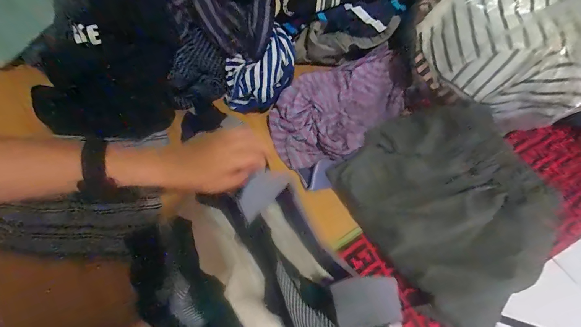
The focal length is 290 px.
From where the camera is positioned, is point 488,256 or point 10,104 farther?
point 10,104

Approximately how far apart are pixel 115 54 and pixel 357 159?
51.3cm

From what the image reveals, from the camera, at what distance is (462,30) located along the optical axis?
0.444 meters

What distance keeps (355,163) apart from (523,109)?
26.9cm

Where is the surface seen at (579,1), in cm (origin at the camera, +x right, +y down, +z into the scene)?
(37.6, -21.0, 37.8)

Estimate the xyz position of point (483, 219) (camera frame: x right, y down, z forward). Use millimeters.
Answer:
(301, 88, 452)

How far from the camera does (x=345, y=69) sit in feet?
1.800

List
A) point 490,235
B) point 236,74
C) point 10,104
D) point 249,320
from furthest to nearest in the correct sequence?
point 10,104 → point 236,74 → point 490,235 → point 249,320

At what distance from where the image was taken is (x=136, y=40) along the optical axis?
1.870ft

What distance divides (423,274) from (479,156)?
0.212 metres

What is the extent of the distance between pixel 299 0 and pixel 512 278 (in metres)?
0.578

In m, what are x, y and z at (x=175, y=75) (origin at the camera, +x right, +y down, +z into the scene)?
(-0.223, -0.172, 0.565)

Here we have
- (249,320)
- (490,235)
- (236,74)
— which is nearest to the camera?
(249,320)

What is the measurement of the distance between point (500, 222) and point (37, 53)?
87.2 cm

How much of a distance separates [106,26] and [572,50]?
747 mm

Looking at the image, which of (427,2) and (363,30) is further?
(363,30)

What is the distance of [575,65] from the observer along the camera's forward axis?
1.240ft

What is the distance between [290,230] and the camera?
0.384 metres

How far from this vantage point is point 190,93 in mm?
578

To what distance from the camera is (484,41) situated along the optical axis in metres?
0.422

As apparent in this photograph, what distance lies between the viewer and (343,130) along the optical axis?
20.40 inches

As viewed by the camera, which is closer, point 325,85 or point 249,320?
point 249,320

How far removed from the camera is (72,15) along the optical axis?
0.541m
